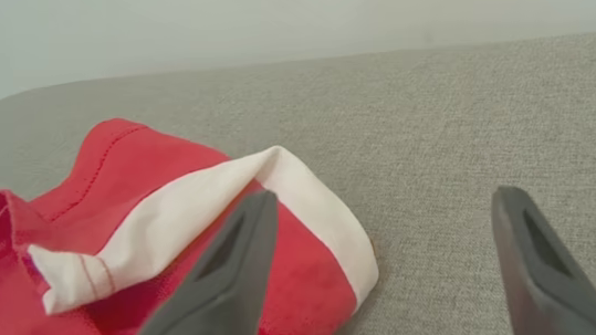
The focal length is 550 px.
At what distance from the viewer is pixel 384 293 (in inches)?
8.01

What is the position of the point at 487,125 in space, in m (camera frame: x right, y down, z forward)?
(0.094, -0.022, 0.263)

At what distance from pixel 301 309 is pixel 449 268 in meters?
0.059

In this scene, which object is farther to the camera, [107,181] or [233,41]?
[233,41]

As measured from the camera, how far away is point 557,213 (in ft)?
0.648

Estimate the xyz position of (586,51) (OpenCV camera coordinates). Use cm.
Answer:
(16.1, -6.7, 28.6)

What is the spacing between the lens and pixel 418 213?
0.231 meters

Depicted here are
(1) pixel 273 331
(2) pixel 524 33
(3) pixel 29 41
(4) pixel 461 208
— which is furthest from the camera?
(3) pixel 29 41

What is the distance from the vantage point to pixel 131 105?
48.0 cm

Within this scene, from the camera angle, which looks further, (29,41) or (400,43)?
(29,41)

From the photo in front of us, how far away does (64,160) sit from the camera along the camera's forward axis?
0.417 meters

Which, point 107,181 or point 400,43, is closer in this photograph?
point 107,181

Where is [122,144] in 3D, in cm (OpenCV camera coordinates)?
(-8.0, -1.1, 27.5)

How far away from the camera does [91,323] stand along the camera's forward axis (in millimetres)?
183

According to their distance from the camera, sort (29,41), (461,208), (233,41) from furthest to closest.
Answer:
(29,41), (233,41), (461,208)

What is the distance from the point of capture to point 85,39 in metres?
0.722

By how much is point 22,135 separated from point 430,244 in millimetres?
413

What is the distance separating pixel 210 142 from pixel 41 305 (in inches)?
7.52

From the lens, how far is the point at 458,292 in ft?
0.621

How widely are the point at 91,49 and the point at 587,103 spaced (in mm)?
630

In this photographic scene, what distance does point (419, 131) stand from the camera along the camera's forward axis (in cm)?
28.3

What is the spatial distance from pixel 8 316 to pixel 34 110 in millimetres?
417

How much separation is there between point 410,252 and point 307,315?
5.5 cm
